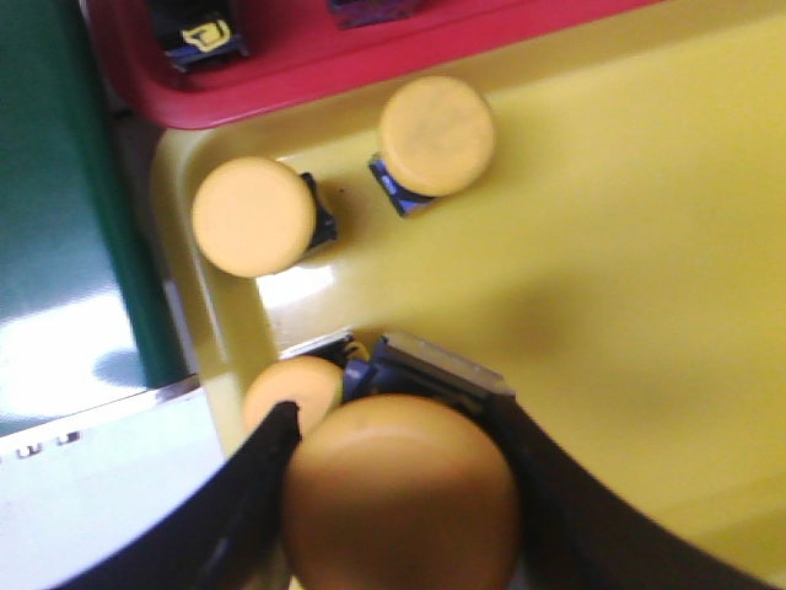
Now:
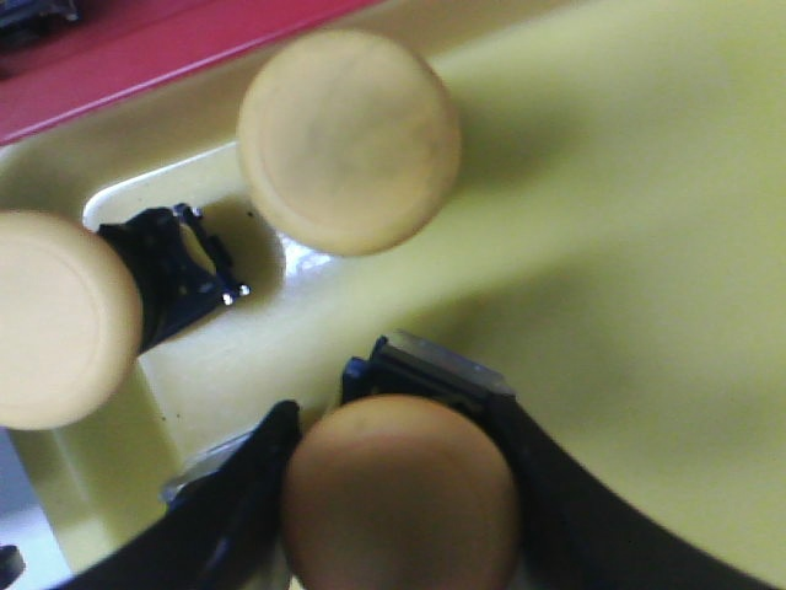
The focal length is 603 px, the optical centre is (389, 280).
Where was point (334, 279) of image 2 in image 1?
[393, 240]
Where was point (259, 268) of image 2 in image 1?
[345, 224]
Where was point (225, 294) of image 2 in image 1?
[333, 232]
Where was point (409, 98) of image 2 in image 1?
[473, 113]
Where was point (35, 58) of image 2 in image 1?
[225, 77]
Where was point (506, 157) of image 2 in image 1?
[512, 170]
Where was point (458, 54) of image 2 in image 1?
[486, 102]
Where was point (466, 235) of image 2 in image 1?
[482, 218]
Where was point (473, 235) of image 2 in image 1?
[487, 219]
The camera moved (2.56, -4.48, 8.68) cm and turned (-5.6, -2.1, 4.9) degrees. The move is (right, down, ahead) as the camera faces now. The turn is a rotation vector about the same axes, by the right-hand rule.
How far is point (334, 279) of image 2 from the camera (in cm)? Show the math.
Same point in image 1: (393, 240)
Lens distortion: small
With the camera's turn undone = (393, 240) rotated by (5.6, 2.1, -4.9) degrees = (409, 179)
Disparity in y = 179 - 279 = -100 px
Pixels from centre = 179 - 280 = -101 px
Depth = (focal length * move down - pixels from centre * move ahead) / disparity = (603 * (-4.48) - (-101) * 8.68) / (-100) = (-2701.44 - (-876.68)) / (-100) = -1824.76 / (-100) = 18.2 cm
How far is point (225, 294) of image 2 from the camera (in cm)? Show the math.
Same point in image 1: (333, 232)
Lens distortion: small
With the camera's turn undone = (333, 232) rotated by (5.6, 2.1, -4.9) degrees = (348, 176)
Disparity in x = 348 - 225 = 123 px
Pixels from centre = 348 - 389 = -41 px
Depth = (focal length * move right - pixels from centre * move ahead) / disparity = (603 * 2.56 - (-41) * 8.68) / 123 = (1543.68 - (-355.88)) / 123 = 1899.56 / 123 = 15.4 cm
